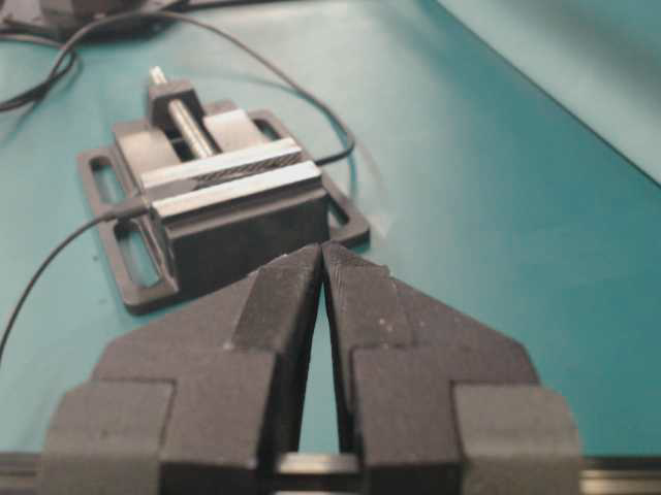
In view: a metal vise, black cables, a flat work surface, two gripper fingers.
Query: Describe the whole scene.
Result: A dark metal vise with silver jaws sits on a teal surface, with black cables running to its left and right sides. Two dark gripper fingers point toward it from the bottom of the photo. Part of another dark object is at the top left.
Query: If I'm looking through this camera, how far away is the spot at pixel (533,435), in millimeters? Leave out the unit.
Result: 72
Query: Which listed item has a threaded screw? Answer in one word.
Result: Vise
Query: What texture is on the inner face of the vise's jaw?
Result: Fine diagonal hatching
